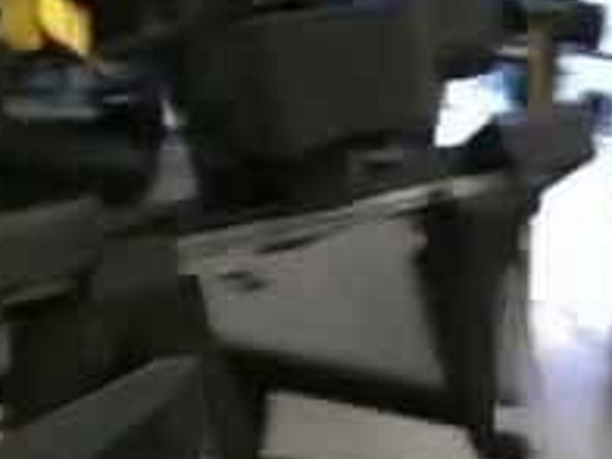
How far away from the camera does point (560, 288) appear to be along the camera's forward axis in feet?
14.87

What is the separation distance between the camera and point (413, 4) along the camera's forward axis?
239 millimetres

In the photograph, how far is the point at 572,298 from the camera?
446.2 cm

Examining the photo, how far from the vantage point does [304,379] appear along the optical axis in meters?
1.00

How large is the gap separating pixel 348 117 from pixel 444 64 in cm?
2.8

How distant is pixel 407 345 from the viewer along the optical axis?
1053mm

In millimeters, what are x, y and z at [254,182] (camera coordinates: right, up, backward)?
(-13, 13, -278)

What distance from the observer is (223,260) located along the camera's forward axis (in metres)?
0.29

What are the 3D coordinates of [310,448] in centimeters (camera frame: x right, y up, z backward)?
(2.2, -62.5, -292.4)

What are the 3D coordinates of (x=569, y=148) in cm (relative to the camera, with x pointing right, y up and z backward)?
(8.0, 2.4, -29.6)

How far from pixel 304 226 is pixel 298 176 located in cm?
1.8

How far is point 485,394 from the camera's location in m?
0.30

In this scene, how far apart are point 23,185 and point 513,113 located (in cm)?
28.1

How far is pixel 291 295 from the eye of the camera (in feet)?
3.76

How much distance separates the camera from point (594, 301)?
174.89 inches
